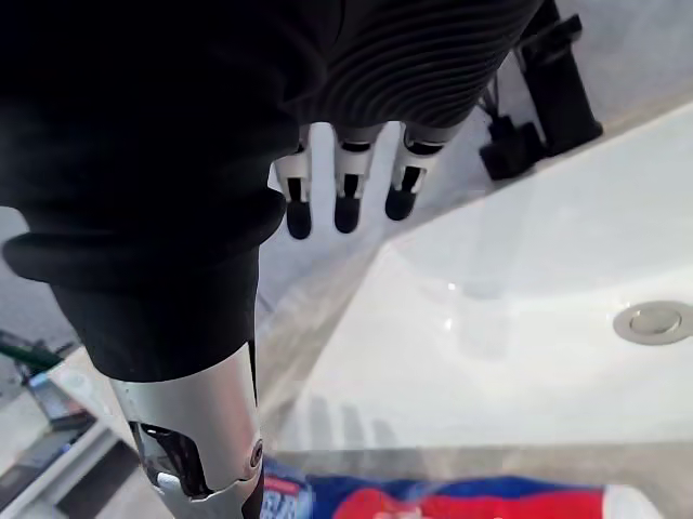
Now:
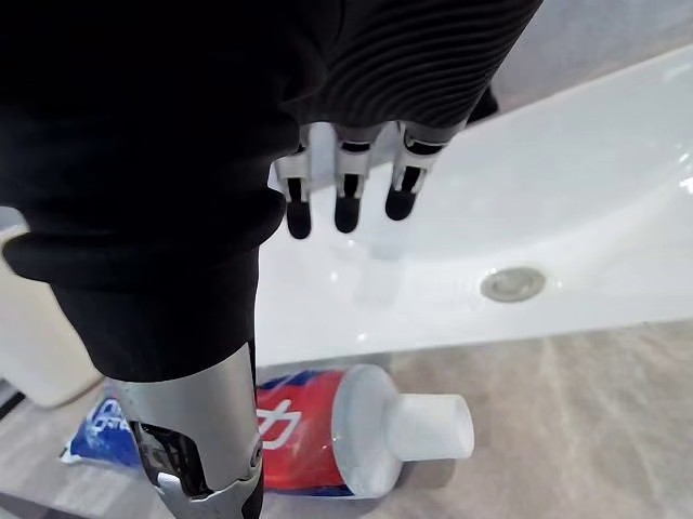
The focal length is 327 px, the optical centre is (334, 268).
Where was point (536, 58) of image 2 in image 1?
[636, 71]
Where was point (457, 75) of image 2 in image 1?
on the gripper
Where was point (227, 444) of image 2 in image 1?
on the gripper
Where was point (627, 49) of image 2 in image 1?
out of view
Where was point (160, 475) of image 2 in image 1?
on the gripper
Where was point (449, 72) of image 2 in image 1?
on the gripper
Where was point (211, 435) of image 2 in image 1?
on the gripper
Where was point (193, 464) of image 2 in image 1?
on the gripper
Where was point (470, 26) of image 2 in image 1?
on the gripper
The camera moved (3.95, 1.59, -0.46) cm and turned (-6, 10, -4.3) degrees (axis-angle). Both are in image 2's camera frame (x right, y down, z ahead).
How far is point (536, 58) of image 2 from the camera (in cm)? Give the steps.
Match in image 1: (636, 71)
Lens distortion: too large to triangulate
Estimated depth ≈ 34.3 cm
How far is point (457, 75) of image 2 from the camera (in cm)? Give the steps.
Match in image 1: it moves with the camera, so can't triangulate
Estimated depth ≈ 7.7 cm
